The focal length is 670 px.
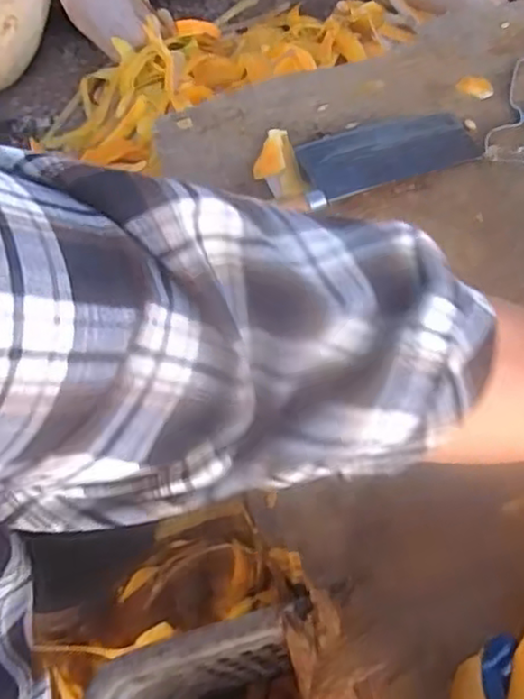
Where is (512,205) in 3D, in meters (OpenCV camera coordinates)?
(0.231, -0.133, 0.575)

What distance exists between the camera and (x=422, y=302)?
25.6 centimetres

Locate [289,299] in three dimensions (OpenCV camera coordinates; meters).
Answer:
(0.011, -0.019, 0.239)

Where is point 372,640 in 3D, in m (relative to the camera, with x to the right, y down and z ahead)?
(0.076, 0.181, 0.462)

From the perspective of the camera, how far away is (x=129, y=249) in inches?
8.33

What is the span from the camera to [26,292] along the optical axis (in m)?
0.18

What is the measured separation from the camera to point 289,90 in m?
0.69

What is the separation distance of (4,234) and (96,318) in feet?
0.10

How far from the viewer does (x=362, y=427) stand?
255 millimetres

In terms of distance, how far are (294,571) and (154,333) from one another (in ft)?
1.06

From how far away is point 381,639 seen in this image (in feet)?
1.51

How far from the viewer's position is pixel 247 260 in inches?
9.06

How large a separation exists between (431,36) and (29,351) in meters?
0.68

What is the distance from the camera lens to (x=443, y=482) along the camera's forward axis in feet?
1.64

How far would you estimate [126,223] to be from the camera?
0.21 m

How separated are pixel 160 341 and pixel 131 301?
1.5cm
